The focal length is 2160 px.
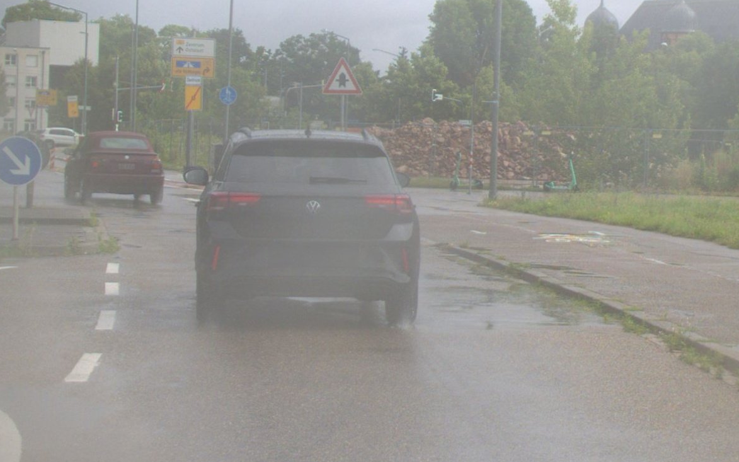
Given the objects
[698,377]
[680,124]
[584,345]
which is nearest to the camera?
[698,377]

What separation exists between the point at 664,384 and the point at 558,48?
5527cm

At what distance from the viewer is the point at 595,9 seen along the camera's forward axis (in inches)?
2718

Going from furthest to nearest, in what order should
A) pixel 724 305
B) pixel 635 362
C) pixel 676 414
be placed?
1. pixel 724 305
2. pixel 635 362
3. pixel 676 414

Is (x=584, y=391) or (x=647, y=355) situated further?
(x=647, y=355)

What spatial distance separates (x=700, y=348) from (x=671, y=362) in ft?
2.30

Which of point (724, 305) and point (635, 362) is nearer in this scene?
point (635, 362)

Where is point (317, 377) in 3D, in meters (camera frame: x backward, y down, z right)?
(-14.12, 0.94, -0.34)

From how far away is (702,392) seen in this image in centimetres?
1347

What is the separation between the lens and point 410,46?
4315 cm

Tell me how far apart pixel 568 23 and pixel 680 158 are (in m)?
5.64

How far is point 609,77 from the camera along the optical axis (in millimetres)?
69293

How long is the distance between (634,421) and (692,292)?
9.61 meters

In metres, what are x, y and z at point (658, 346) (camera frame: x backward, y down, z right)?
(-16.30, 0.87, 2.18)

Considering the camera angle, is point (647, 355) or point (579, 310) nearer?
point (647, 355)

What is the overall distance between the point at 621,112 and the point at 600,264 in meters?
43.2

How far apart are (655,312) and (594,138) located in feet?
164

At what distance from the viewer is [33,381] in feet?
44.8

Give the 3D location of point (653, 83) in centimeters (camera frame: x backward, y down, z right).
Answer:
(-6753, -460, 894)

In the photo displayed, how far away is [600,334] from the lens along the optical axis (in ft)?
57.2

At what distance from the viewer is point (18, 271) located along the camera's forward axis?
23272 mm

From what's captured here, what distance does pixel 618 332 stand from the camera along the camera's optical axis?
17.4 meters

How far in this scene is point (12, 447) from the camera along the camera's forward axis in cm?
1099
